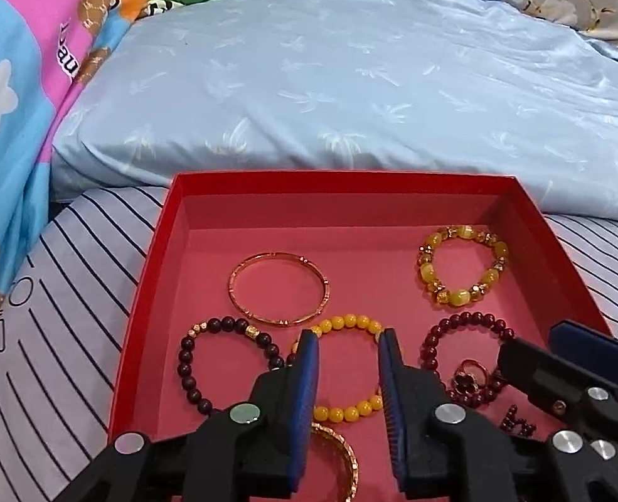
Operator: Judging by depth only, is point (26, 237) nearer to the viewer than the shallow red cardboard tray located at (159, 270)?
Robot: nope
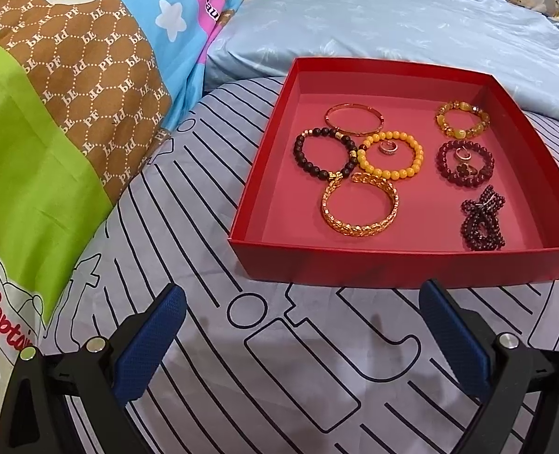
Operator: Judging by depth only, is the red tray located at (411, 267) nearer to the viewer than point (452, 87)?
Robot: yep
